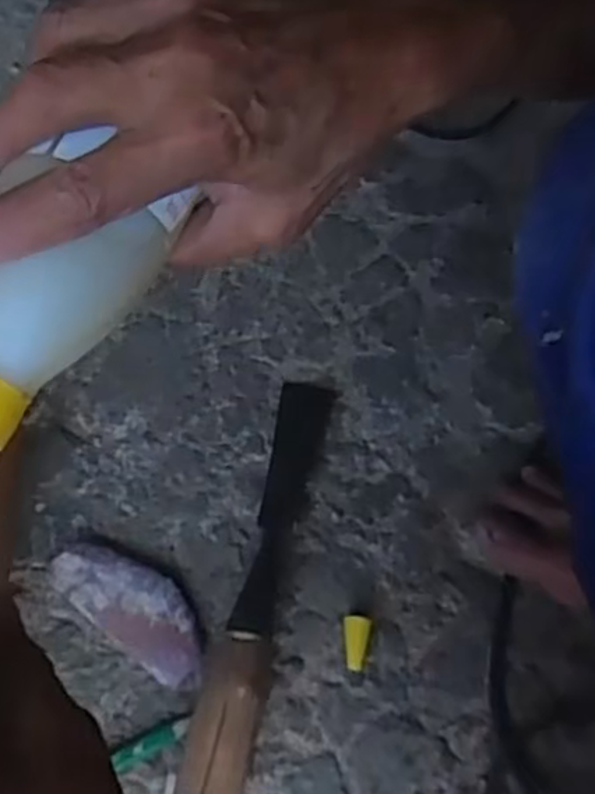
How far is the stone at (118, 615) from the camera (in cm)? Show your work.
Endpoints: (53, 558), (200, 677)
True size ≈ 12.4 cm
Size in the image = √((200 - 53)² + (677 - 558)²) = 189 px
Focal length ≈ 900 px
Depth = focal length × true size / size in the image = 900 × 12.4 / 189 = 59.0 cm
